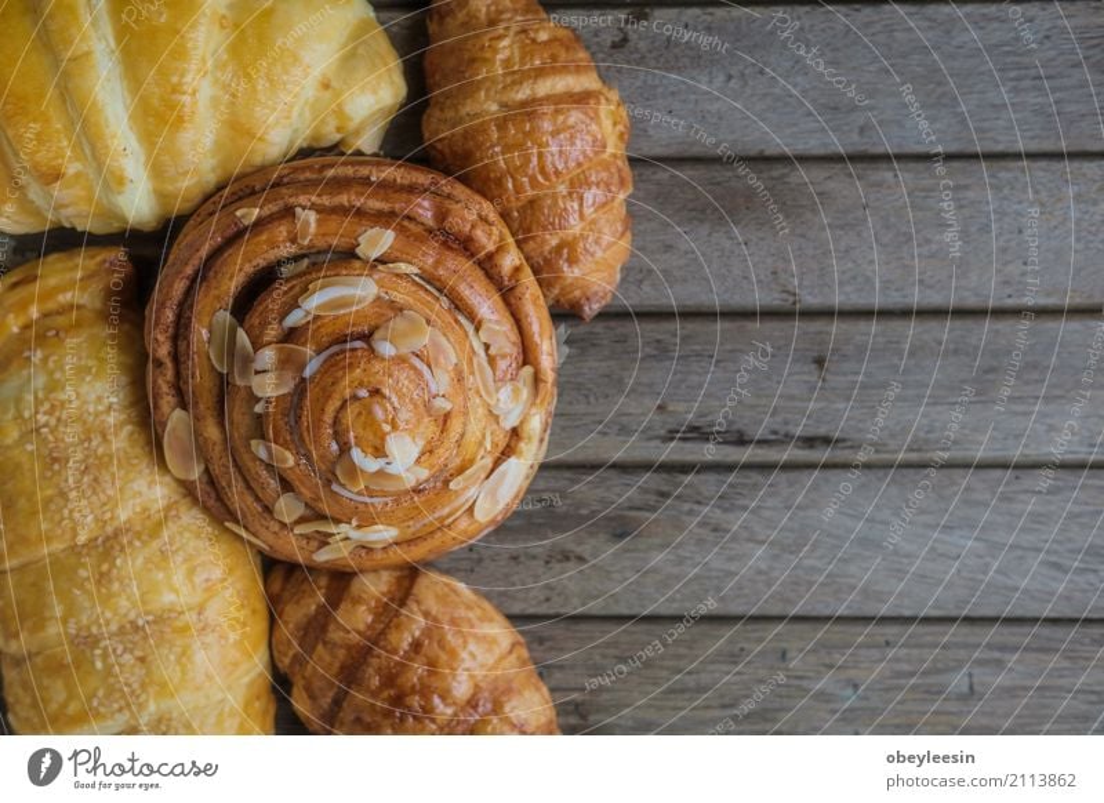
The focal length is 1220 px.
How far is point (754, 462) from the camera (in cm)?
36.2
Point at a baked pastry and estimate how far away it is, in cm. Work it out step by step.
Position in the image: (351, 362)
Edge pixels: (224, 193), (480, 533)
Apparent span = √((480 - 224)² + (533 - 193)²) = 426 px
Physical span ≈ 11.1 cm
Distance from the camera = focal length · physical span / apparent span = 1220 · 11.1 / 426 = 31.8 cm
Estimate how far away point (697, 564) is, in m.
0.363
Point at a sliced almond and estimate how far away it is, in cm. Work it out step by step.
Position in the image: (338, 295)
Edge pixels: (300, 302), (376, 287)
Apparent span = √((376 - 300)² + (302 - 287)²) = 77 px
Physical span ≈ 2.0 cm
Distance from the camera = focal length · physical span / apparent span = 1220 · 2.0 / 77 = 31.7 cm
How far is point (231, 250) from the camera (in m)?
0.318
